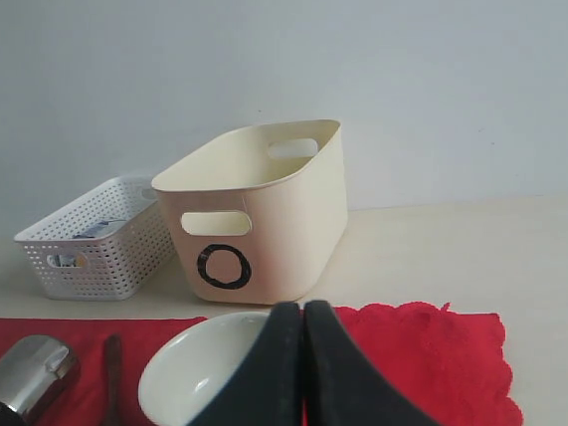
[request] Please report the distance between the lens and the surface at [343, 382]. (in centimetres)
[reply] 8.1 cm
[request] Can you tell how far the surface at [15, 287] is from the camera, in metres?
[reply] 0.598 m
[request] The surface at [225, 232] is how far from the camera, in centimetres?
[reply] 45.7 cm
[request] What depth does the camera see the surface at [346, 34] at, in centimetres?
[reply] 55.5 cm
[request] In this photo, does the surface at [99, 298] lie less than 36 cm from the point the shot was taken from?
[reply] No
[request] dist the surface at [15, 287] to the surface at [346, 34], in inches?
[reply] 19.3 in
